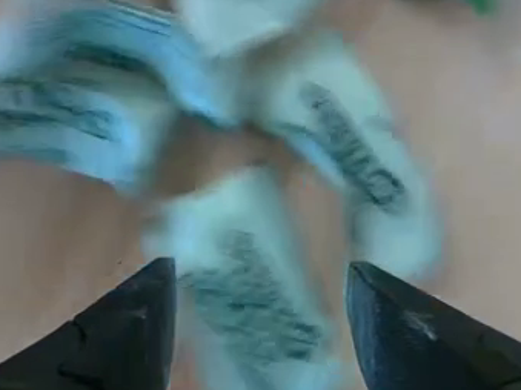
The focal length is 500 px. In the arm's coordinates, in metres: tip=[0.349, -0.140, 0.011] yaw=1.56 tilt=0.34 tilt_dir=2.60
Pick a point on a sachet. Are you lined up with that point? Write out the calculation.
Sachet: at (251, 303)
Where the gripper would land: (264, 284)
Gap right in the picture ≈ -0.003 m
Gap up in the picture ≈ -0.005 m
Picture right, in the arm's axes = (cos(yaw), sin(yaw)) = (cos(1.56), sin(1.56)) = (0.011, 1.000)
Picture up, in the arm's axes = (-sin(yaw), cos(yaw)) = (-1.000, 0.011)
Move = gap right · picture right + gap up · picture up = -0.003 · (0.011, 1.000) + (-0.005) · (-1.000, 0.011) = (0.005, -0.003) m
Goal = tip + move = (0.349, -0.140) + (0.005, -0.003) = (0.354, -0.143) m
Length of the move = √(0.005² + (-0.003)²) = 0.006 m
Lined up (within 0.02 m)? 0.006 < 0.02, so yes
